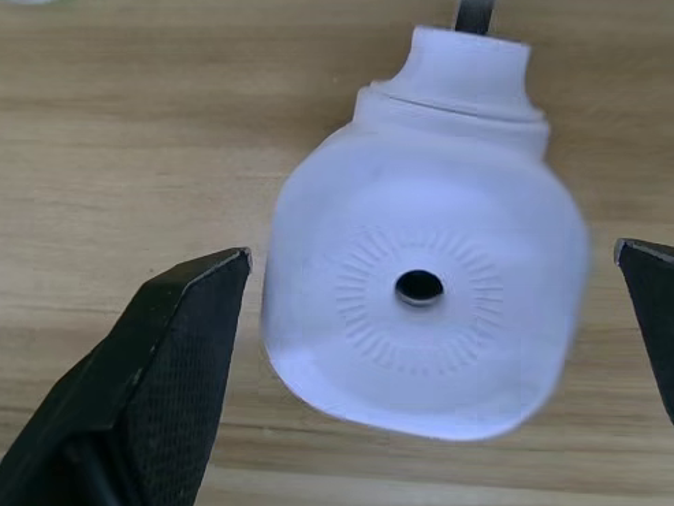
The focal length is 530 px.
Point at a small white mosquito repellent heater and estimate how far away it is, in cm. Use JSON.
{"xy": [431, 253], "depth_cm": 9.0}
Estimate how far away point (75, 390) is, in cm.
5.9
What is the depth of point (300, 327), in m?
0.096
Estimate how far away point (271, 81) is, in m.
0.130
